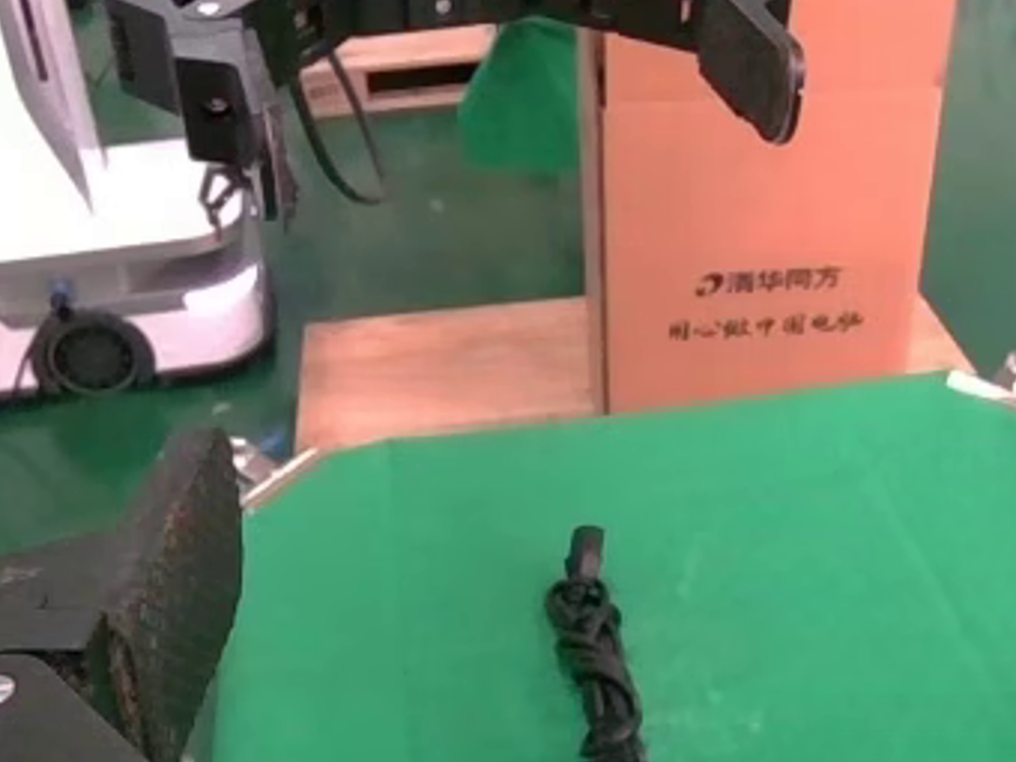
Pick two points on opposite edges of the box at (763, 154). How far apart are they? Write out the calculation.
True span ≈ 40.6 cm
Opposite edges: (591, 163), (938, 145)
Span in the image = √((938 - 591)² + (163 - 145)²) = 347 px
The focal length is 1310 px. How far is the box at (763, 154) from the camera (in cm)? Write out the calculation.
Depth = focal length · true span / span in the image = 1310 · 40.6 / 347 = 153.3 cm
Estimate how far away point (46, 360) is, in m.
2.166
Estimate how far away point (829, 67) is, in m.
1.454
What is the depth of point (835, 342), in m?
1.666
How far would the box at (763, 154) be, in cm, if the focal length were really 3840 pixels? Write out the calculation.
Depth = focal length · true span / span in the image = 3840 · 40.6 / 347 = 449.3 cm
